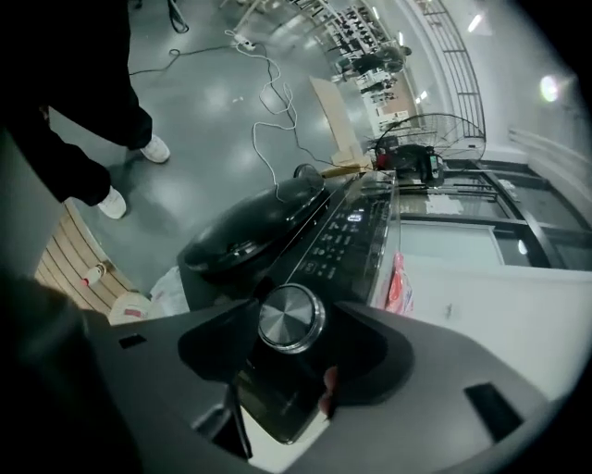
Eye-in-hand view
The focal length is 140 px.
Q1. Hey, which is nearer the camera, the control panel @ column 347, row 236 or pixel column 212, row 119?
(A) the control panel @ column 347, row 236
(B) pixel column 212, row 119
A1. (A)

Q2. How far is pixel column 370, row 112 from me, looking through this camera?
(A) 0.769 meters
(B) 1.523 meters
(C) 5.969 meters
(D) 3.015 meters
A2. (D)

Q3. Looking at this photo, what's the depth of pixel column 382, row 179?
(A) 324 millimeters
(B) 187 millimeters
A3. (A)

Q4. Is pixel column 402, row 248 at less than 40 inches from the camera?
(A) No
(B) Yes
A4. (A)

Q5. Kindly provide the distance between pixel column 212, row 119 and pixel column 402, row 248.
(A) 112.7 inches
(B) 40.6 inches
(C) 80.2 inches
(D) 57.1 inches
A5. (C)

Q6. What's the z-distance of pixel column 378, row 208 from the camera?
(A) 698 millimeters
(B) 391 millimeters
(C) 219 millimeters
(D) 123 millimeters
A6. (C)

